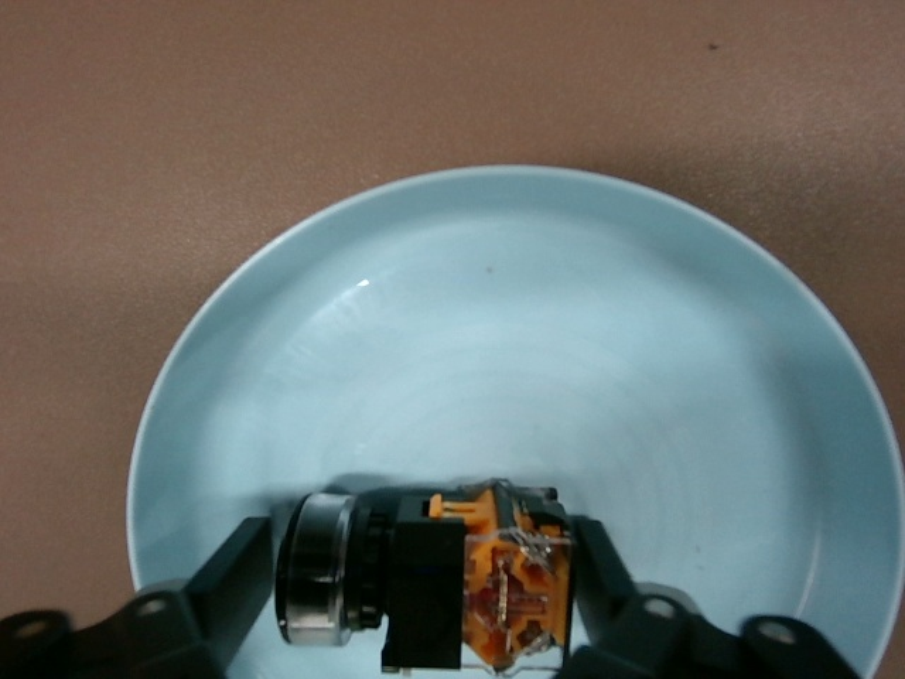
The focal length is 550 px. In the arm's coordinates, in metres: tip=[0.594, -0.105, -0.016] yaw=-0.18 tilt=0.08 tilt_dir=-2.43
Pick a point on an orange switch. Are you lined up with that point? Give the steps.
Orange switch: pixel (480, 594)
Going straight down, the gripper lands at: (422, 552)
Error right in the image ~ 0.018 m
Error up in the image ~ 0.012 m (as if seen from straight overhead; perspective puts the point's pixel below the landing spot)
Image right, in the arm's axes = (cos(yaw), sin(yaw)) = (cos(-0.18), sin(-0.18)) = (0.984, -0.179)
Image up, in the arm's axes = (-sin(yaw), cos(yaw)) = (0.179, 0.984)
Move = error right * image right + error up * image up = 0.018 * (0.984, -0.179) + 0.012 * (0.179, 0.984) = (0.020, 0.009) m
New position = tip + move = (0.594, -0.105) + (0.020, 0.009) = (0.614, -0.096) m
Length of the move = sqrt(0.020**2 + 0.009**2) = 0.022 m
Lined up (within 0.02 m)? 0.022 >= 0.02, so no
